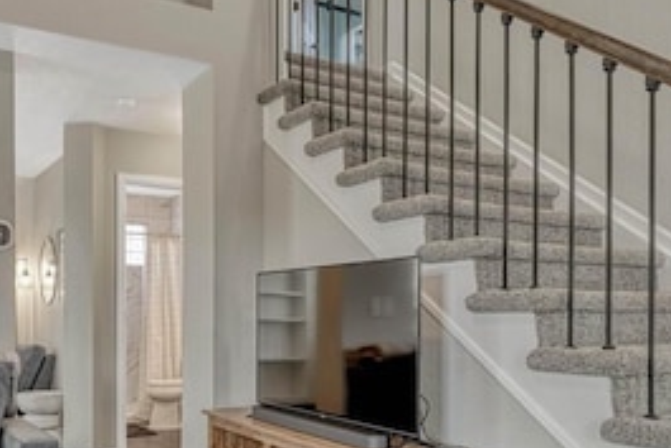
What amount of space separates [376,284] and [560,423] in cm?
79

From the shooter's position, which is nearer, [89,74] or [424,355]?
[424,355]

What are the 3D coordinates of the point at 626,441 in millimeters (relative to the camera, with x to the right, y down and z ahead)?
(814, 638, 2079)

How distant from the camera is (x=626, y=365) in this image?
2179 mm

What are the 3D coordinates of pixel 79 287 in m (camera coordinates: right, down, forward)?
(-1.86, 0.46, 4.72)

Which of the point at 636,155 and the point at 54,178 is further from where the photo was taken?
the point at 54,178

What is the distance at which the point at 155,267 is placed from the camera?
6.52 meters

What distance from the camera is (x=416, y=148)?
3.65 meters

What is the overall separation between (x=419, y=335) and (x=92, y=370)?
118 inches

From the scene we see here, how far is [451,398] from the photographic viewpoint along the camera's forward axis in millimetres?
2764

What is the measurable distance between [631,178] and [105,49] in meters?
2.53

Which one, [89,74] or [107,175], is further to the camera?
[107,175]

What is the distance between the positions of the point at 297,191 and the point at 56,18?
4.74 feet

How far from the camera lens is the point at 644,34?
3.43 metres

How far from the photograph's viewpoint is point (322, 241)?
3.51 m

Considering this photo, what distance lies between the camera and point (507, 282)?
2.62m

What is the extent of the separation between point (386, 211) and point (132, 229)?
4183 millimetres

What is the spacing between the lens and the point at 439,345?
2.85 metres

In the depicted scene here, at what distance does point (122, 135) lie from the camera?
5098mm

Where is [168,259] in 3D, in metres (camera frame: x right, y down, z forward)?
(-1.68, 0.37, 6.64)

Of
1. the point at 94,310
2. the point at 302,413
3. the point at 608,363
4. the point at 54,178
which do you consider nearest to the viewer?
the point at 608,363

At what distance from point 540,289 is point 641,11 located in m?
1.56

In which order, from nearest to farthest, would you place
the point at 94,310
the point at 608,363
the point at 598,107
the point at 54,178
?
the point at 608,363 → the point at 598,107 → the point at 94,310 → the point at 54,178
